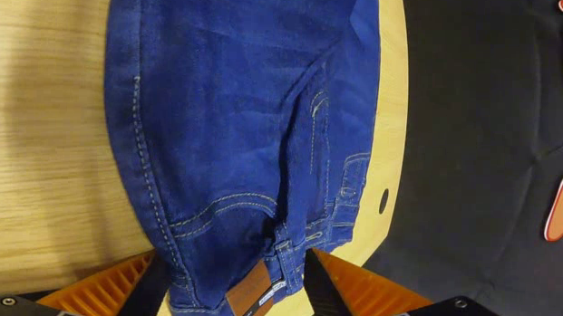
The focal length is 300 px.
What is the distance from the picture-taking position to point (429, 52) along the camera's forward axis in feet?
1.765

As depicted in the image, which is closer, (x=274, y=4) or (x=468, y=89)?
(x=274, y=4)

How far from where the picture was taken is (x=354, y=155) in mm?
294

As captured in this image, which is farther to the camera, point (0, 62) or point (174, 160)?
point (174, 160)

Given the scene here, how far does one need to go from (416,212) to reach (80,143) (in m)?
0.666

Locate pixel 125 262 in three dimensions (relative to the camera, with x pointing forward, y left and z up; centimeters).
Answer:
(10.8, 6.6, -5.5)

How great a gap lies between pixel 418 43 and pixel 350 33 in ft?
1.347

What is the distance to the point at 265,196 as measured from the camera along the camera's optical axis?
166 mm

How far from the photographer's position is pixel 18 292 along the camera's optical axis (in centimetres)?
6.8

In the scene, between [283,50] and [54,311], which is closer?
[54,311]

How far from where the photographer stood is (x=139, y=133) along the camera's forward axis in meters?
0.102

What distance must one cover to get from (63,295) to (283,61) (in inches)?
6.85

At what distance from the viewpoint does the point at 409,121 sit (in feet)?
1.987

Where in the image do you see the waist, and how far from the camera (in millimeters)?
(229, 287), 147 millimeters

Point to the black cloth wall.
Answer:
[492, 160]

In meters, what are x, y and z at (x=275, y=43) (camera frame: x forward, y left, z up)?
(0.156, 0.002, 0.074)

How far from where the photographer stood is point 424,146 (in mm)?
585

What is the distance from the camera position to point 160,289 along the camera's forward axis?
107 millimetres

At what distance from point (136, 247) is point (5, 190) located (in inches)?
2.64
